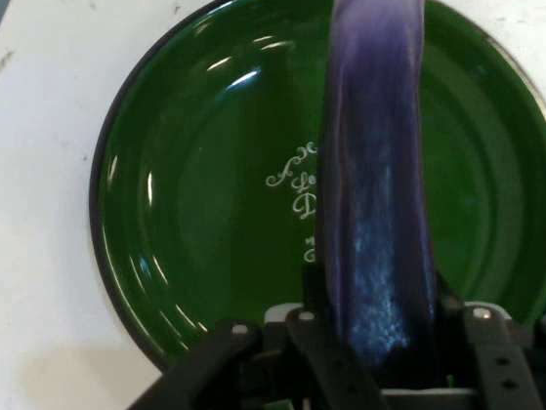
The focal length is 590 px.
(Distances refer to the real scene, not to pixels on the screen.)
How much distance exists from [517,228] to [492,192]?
0.021 meters

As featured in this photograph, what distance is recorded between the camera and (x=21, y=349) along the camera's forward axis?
0.286m

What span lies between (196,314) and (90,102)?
0.420ft

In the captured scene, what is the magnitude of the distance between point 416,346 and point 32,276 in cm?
21.5

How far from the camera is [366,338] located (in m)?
0.145

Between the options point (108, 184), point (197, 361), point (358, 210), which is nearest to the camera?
point (197, 361)

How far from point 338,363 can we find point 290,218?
18.8cm

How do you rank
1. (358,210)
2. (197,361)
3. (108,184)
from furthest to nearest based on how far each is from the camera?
1. (108,184)
2. (358,210)
3. (197,361)

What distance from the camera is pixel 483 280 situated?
29.0cm

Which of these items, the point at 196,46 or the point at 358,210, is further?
the point at 196,46

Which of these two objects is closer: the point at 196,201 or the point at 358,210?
the point at 358,210

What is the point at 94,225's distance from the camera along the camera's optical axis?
0.276 metres

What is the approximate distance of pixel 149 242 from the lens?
11.38 inches

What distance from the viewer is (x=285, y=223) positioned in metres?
0.298

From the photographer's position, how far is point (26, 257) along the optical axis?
0.972 ft

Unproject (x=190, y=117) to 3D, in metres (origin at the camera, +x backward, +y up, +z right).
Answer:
(-0.306, 0.046, -0.043)

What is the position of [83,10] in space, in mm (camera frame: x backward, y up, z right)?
(-329, 109, -106)

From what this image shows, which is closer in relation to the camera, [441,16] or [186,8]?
[441,16]

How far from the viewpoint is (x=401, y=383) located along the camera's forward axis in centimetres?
14.2

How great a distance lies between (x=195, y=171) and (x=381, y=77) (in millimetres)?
161

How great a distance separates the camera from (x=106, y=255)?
0.270 meters

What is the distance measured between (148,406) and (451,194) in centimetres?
23.0

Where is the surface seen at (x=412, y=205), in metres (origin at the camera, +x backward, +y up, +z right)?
(-0.152, 0.000, 0.036)
